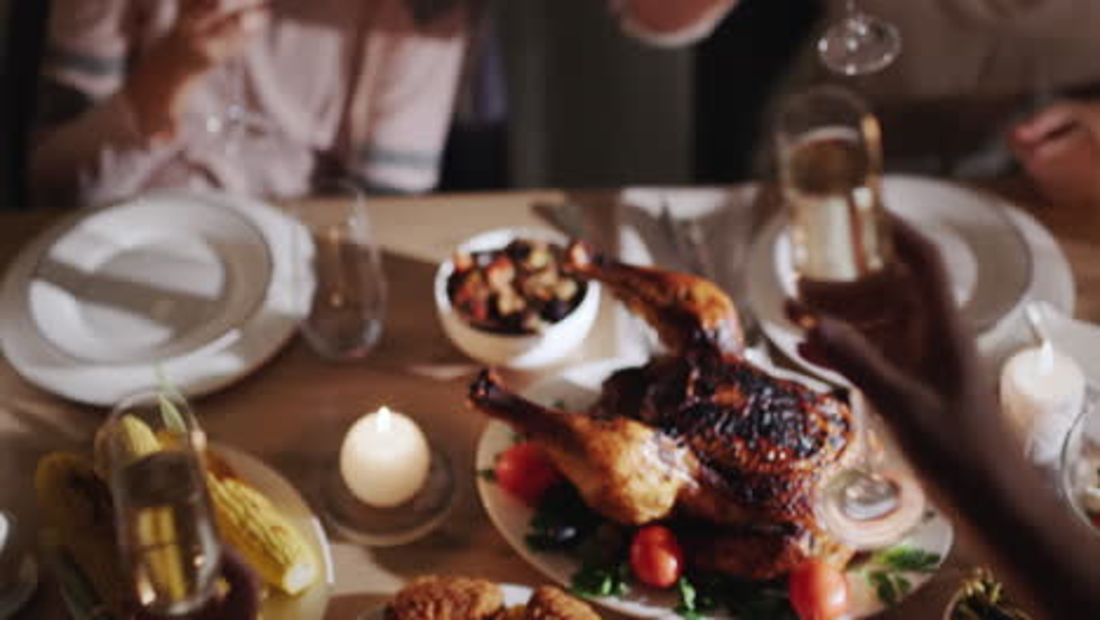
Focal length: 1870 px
**How much does the white dinner plate at (967, 250) measure along its longest side (m)?**
0.25 m

**Estimate depth: the corn on the cob at (83, 522). Report lengths in m.**
1.28 m

**Do you know how wide the corn on the cob at (83, 522) is (m)?**
0.04 m

**For my lab report, what is the width of the small white bowl at (515, 344) (m)?**
0.12 m

**I'm trying to figure out if the white dinner plate at (967, 250) or the roasted turkey on platter is closer to the camera. Which?**
The roasted turkey on platter

